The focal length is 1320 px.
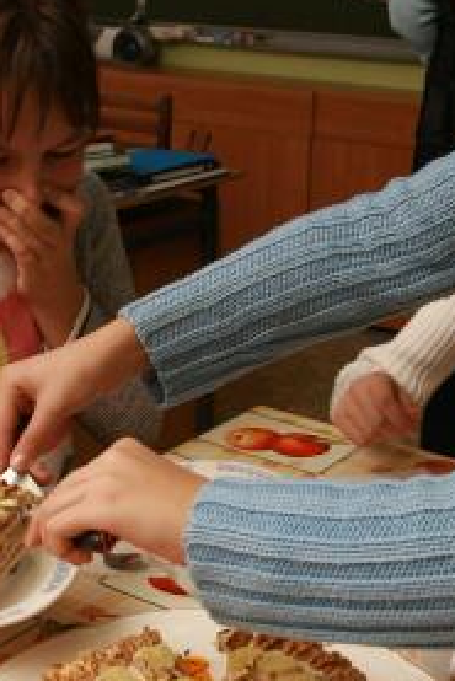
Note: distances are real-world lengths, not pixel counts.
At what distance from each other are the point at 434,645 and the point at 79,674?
1.18ft

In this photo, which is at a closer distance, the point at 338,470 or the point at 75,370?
the point at 75,370

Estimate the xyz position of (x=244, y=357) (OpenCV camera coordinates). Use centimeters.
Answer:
(2, 2, 149)

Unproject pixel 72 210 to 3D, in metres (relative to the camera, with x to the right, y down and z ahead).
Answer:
(-0.22, -0.19, 1.90)

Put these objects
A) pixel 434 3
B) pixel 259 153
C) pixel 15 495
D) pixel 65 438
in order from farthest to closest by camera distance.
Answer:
pixel 259 153 → pixel 434 3 → pixel 65 438 → pixel 15 495

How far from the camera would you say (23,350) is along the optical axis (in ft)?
6.45

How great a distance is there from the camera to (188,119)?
17.6ft

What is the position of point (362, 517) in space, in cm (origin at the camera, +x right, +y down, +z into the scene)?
(10, 13, 99)

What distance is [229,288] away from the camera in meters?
1.47

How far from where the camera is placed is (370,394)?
6.10 ft

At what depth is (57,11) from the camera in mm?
1798

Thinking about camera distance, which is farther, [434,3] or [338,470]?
[434,3]

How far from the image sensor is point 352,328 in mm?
1515

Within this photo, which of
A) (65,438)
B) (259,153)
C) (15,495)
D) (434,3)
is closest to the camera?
(15,495)

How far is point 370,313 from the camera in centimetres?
152

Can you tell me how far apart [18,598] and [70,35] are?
2.64ft

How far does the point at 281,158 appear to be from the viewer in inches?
204

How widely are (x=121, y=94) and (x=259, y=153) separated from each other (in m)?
0.76

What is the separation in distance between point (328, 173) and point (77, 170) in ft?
10.7

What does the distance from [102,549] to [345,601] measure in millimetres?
603

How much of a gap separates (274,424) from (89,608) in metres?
0.64

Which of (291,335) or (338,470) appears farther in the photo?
(338,470)

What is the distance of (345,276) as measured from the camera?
1.50 metres
